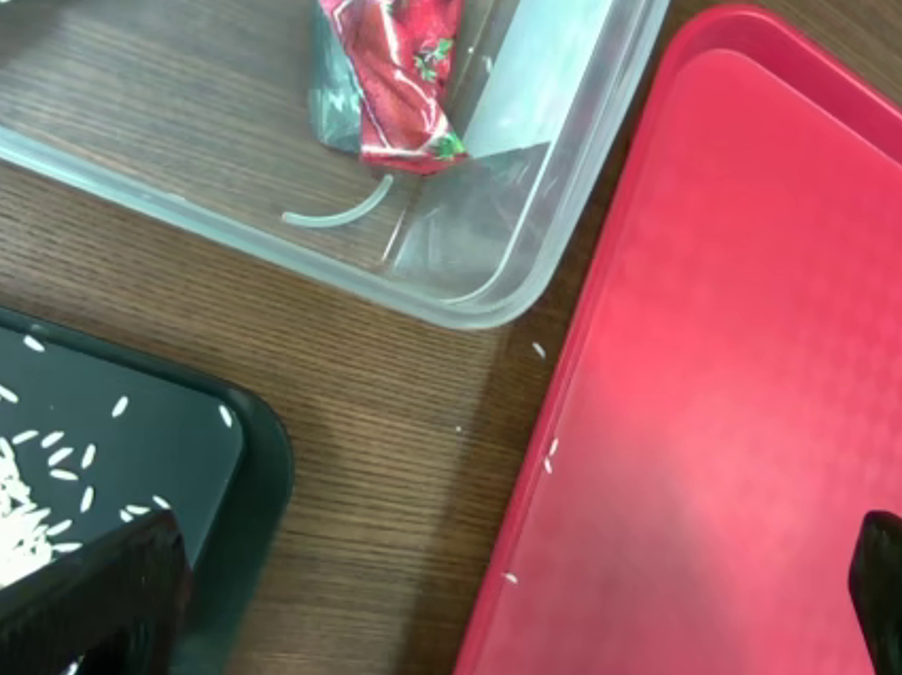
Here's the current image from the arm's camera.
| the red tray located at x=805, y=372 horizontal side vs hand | Right |
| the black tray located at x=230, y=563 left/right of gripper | Left |
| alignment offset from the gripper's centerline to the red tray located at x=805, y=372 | 5 inches to the right / 4 inches down |
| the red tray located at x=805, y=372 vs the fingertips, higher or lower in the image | Higher |
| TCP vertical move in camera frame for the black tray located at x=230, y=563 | Down |
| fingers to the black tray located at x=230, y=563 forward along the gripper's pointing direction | 3 inches |
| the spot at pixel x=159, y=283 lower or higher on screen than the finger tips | Higher |
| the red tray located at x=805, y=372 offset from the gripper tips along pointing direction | 8 inches |
